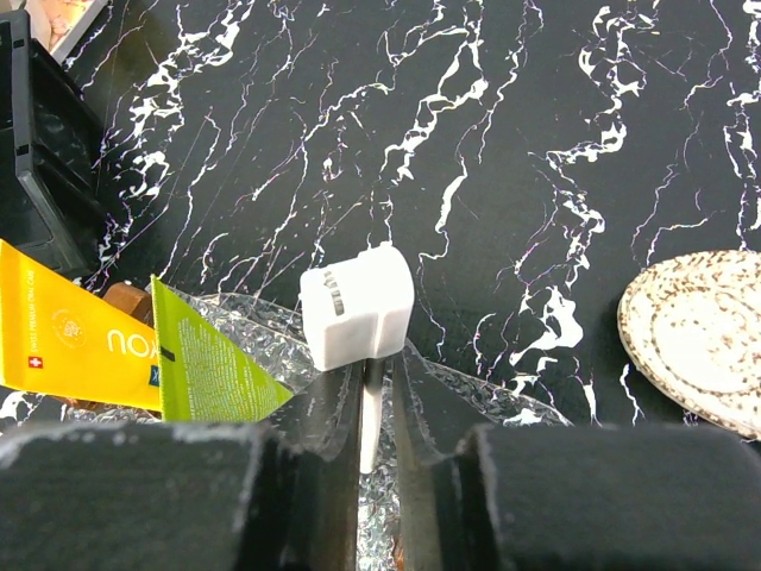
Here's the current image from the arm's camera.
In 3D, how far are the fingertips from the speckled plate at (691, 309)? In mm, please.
Around 227 mm.
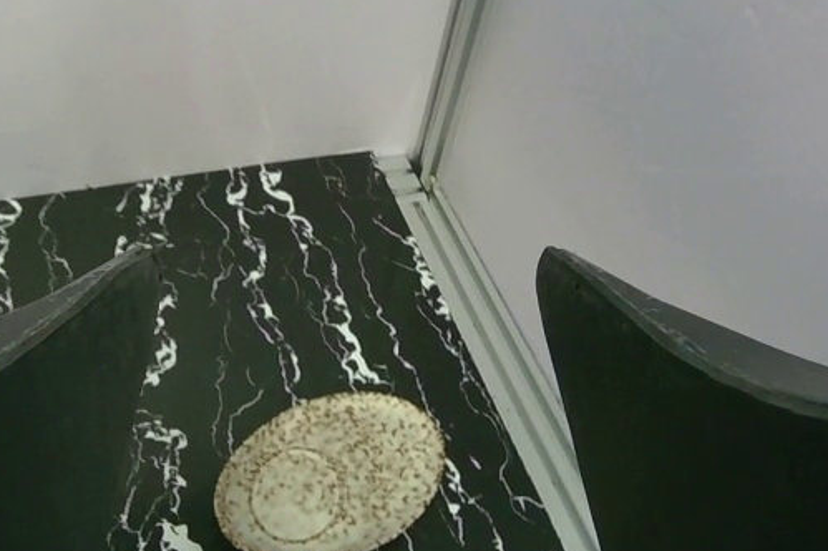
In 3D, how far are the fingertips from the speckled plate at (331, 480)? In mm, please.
Around 376 mm.
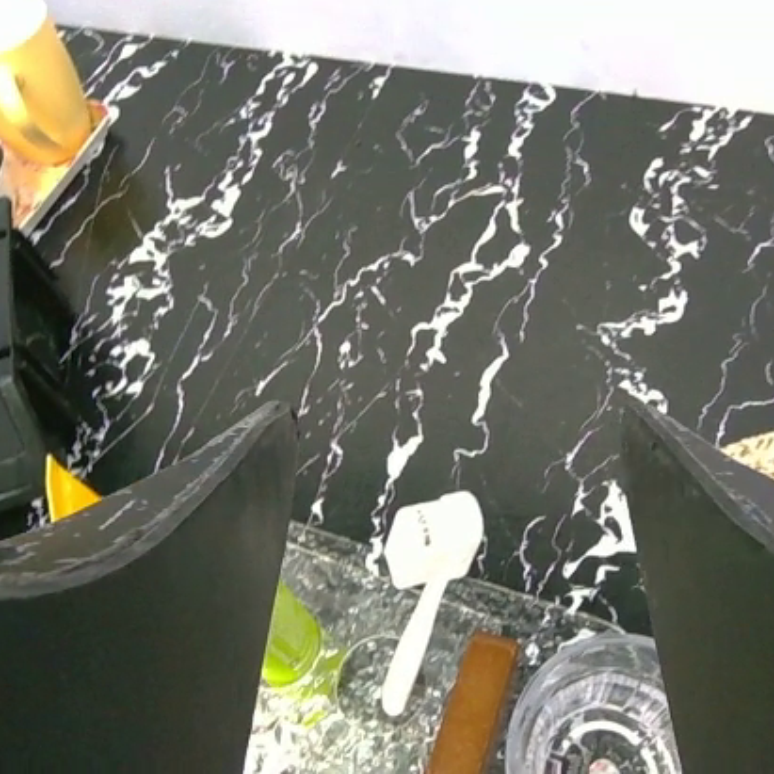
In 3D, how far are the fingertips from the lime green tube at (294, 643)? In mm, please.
Around 175 mm.
